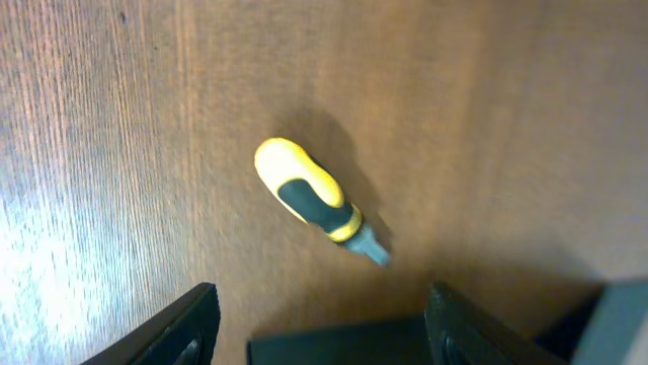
<question>distance from camera to point (324, 91), in metres? A rough figure will do.</question>
<answer>0.18 m from the camera.</answer>
<question>What's the depth to point (177, 327), in metres? A rough figure will do.</question>
<answer>Close to 0.07 m.</answer>
<question>Determine whether point (308, 312) or point (81, 55) is closer to the camera.</question>
<answer>Point (81, 55) is in front.</answer>
<question>Please tell me the depth of point (454, 241) as seen from the camera. Report lengths in metres. A rough figure will do.</question>
<answer>Approximately 0.25 m.</answer>
<question>what depth is point (92, 198) at
Report lengths in metres. A rough figure will do.</question>
<answer>Around 0.17 m.</answer>
<question>I want to know how far point (160, 83) is from the camera. Report lengths in metres. A rough figure will do.</question>
<answer>0.16 m.</answer>
<question>Please estimate how far point (92, 198) lies from point (308, 312). Report lengths in metres. A rough figure will do.</question>
<answer>Best guess: 0.15 m.</answer>
